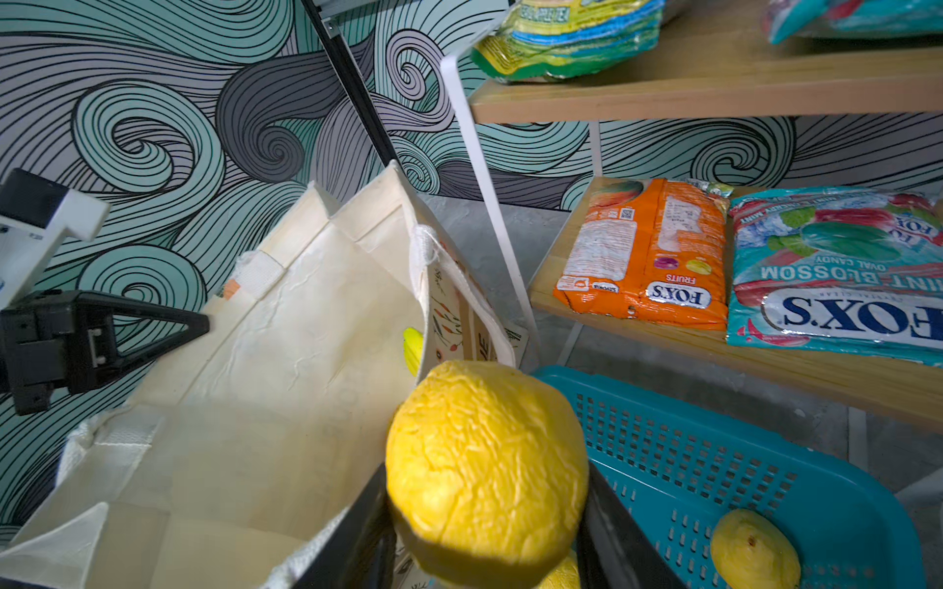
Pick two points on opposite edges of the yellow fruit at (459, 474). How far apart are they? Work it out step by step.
Actual span ≈ 4.7 cm
Edge pixels: (386, 474), (589, 474)
Span in pixels = 589 − 386 = 203 px
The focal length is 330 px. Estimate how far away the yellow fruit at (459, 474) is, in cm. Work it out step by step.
Depth = focal length × actual span ÷ span in pixels = 330 × 4.7 ÷ 203 = 7.6 cm
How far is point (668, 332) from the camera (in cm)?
25.9
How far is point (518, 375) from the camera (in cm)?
9.0
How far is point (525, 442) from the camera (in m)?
0.073
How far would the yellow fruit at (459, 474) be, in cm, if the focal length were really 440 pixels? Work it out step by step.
Depth = focal length × actual span ÷ span in pixels = 440 × 4.7 ÷ 203 = 10.2 cm
